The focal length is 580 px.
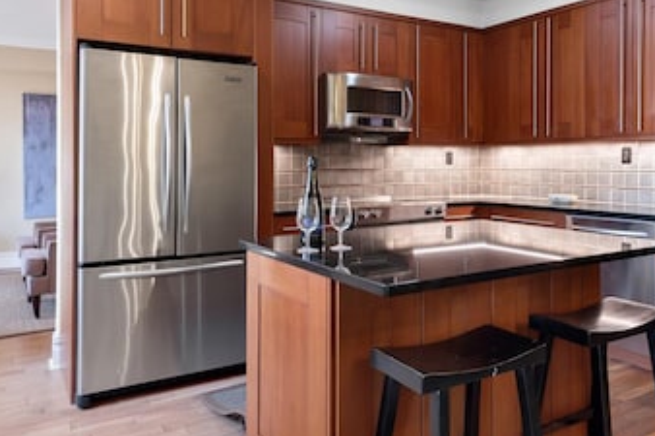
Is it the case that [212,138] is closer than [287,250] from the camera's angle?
No

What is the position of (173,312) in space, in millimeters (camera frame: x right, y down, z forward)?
(-828, 501, 3257)

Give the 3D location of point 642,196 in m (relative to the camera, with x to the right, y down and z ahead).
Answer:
(2.26, -0.16, 4.00)

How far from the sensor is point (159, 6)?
3094 mm

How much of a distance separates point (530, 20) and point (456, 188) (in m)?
1.59

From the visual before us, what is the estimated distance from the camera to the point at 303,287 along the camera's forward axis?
1.84m

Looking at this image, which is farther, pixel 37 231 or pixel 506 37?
pixel 37 231

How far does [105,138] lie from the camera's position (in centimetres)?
301

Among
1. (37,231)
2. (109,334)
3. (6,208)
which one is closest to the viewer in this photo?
(109,334)

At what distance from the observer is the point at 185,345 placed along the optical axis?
3.30m

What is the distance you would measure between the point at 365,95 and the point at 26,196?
503 cm

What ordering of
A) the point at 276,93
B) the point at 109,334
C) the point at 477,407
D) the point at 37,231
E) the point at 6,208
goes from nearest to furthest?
1. the point at 477,407
2. the point at 109,334
3. the point at 276,93
4. the point at 37,231
5. the point at 6,208

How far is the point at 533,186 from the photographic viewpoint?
485 cm

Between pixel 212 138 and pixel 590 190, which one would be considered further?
pixel 590 190

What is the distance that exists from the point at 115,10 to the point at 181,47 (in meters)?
0.38

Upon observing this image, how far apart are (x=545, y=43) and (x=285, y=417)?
3.60 m

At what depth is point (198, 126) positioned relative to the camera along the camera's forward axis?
10.6 ft

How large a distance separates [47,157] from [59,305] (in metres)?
4.28

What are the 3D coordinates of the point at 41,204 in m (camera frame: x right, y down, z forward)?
(-3.48, -0.20, 7.30)

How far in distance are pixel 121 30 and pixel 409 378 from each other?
7.97ft

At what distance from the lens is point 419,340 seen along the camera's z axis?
1853 millimetres

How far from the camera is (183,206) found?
3235 millimetres

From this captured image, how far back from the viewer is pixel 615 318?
1964 millimetres
